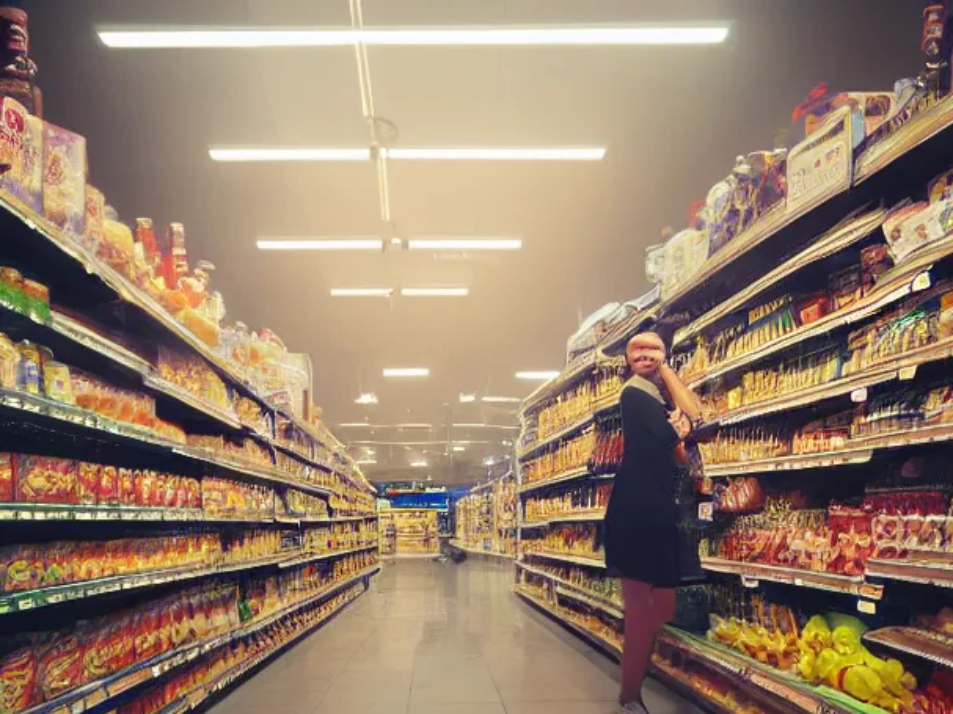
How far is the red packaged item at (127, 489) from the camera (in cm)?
298.2
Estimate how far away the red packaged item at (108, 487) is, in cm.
282.0
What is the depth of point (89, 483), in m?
2.666
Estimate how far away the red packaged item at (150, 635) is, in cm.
316.0
